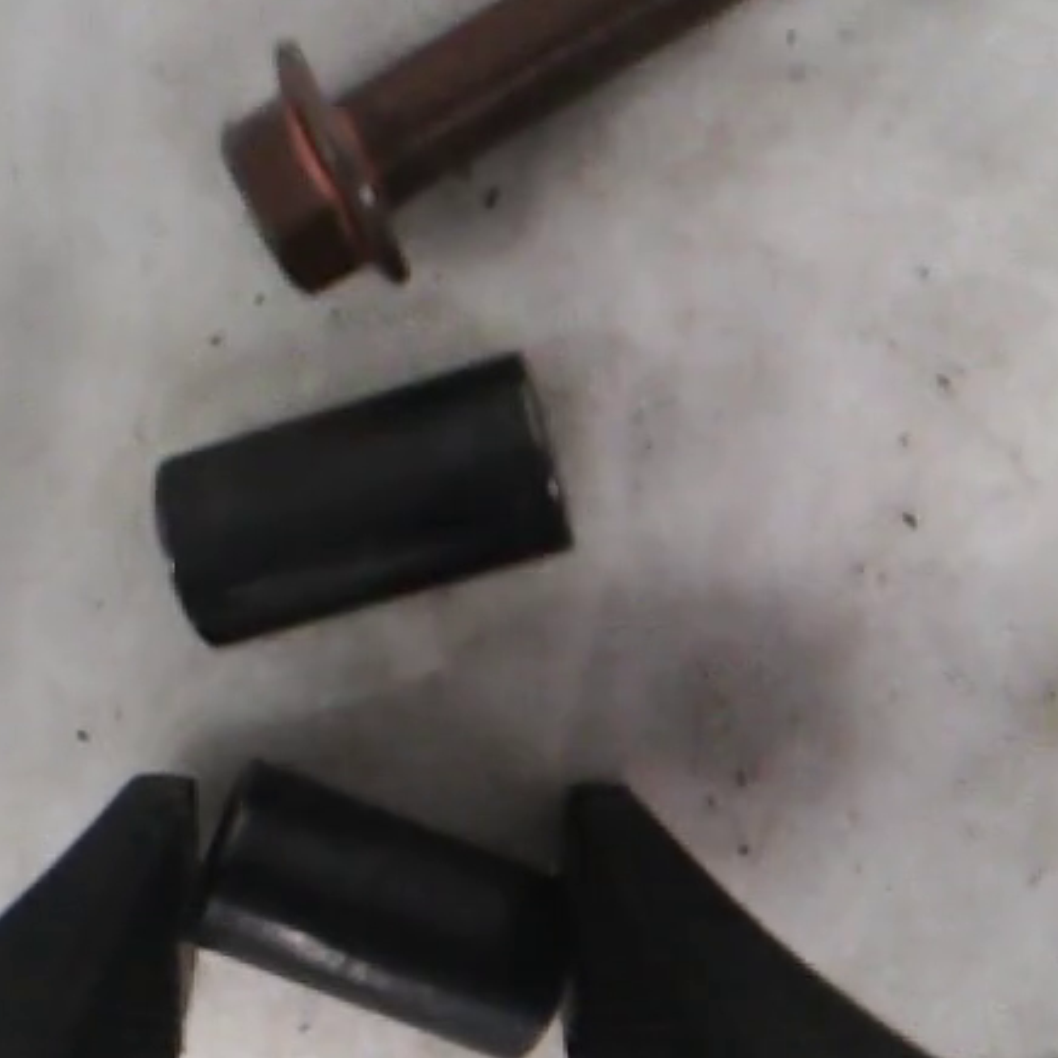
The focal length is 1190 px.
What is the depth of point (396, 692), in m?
0.119
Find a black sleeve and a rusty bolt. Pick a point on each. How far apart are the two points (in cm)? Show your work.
Black sleeve: at (384, 913), depth ≈ 10.6 cm
Rusty bolt: at (314, 166), depth ≈ 9.1 cm
Difference in the image plane ≈ 6.2 cm
Depth difference = 10.6 − 9.1 = 1.5 cm
Distance = √(difference in the image plane² + depth difference²) = √(6.2² + 1.5²) = 6.4 cm
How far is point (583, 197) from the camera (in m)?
0.104
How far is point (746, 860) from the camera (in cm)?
12.1
